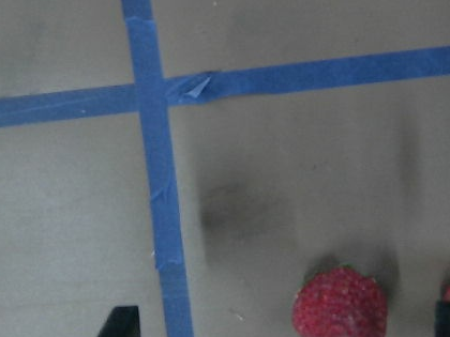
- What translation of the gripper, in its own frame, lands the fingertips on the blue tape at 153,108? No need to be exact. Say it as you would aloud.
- left: four centimetres, then up: seven centimetres, then forward: two centimetres
